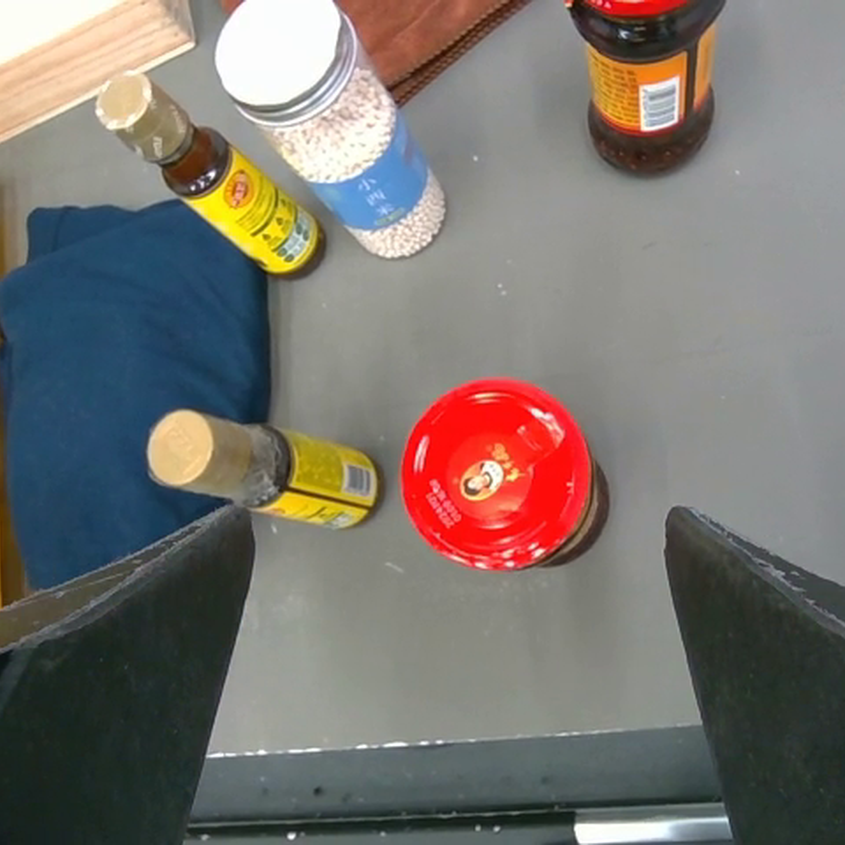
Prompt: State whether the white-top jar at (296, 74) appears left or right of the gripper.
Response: Left

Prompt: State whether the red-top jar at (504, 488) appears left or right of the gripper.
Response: Right

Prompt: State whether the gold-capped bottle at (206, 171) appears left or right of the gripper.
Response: Left

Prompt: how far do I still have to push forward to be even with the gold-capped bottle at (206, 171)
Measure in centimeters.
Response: About 22.2 cm

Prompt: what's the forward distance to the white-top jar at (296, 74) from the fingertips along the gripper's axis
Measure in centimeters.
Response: About 20.3 cm

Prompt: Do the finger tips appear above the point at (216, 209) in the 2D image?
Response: No

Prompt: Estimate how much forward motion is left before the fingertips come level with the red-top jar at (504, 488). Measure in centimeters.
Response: About 5.3 cm

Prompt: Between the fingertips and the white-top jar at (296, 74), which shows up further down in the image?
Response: The fingertips

